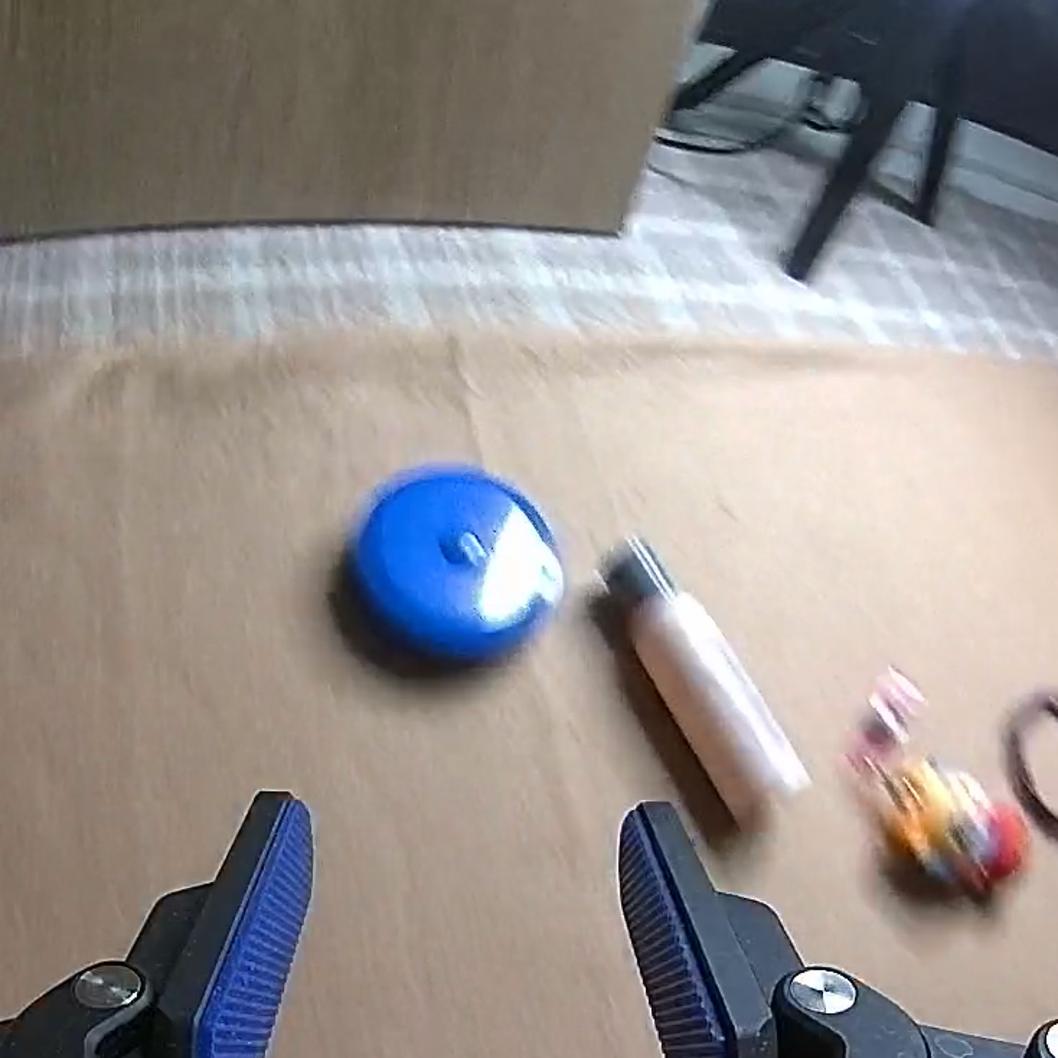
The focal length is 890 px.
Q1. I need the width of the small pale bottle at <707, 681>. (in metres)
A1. Just about 0.021 metres.

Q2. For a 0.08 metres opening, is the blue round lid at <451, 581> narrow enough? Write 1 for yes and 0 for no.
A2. 1

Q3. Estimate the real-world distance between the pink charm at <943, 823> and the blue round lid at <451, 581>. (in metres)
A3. Around 0.138 metres, point to point.

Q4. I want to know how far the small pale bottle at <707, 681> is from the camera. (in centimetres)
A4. Depth: 20.0 centimetres.

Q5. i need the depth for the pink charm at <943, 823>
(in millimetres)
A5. 196 millimetres or so.

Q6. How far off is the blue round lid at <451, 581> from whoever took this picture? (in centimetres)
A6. Estimated at 20.4 centimetres.

